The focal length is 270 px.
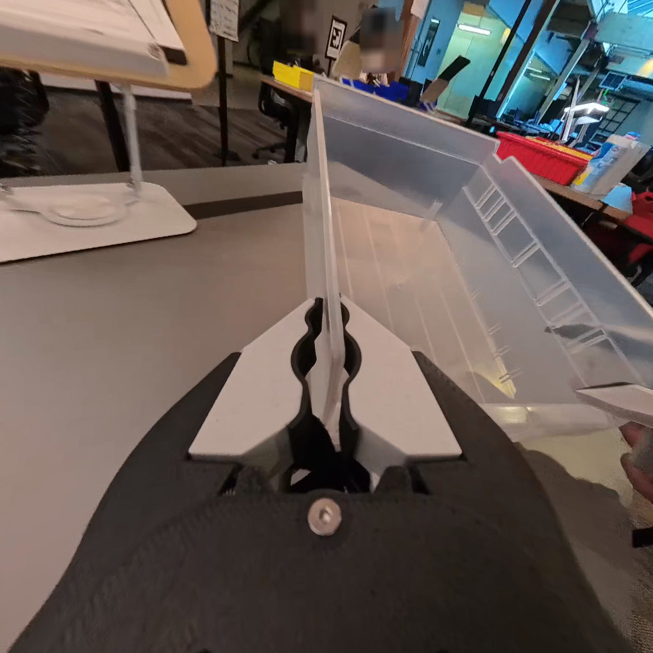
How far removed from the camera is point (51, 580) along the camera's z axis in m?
0.138

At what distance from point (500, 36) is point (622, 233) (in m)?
5.429

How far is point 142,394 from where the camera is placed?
213mm

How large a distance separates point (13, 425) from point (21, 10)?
323mm

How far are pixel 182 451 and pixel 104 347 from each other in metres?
0.230

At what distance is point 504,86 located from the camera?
4983mm

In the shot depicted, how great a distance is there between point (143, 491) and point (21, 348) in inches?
10.20

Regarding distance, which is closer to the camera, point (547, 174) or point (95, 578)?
point (95, 578)

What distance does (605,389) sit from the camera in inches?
6.29

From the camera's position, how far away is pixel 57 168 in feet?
6.219

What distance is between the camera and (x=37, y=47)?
22.5 cm

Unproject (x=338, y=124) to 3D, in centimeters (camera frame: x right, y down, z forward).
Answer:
(1.2, -20.3, 27.6)

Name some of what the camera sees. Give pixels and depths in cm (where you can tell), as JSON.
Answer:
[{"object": "clear plastic bin", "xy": [406, 282]}, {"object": "wooden board", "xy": [198, 51], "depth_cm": 31.0}, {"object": "grey tabletop", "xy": [106, 318], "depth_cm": 25.4}]

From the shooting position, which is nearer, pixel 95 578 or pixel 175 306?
pixel 95 578

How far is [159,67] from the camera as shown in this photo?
0.908 ft

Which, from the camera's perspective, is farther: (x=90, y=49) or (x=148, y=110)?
(x=148, y=110)

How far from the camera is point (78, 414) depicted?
7.61 inches

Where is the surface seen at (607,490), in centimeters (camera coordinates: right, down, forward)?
(24.8, 14.5, 24.2)
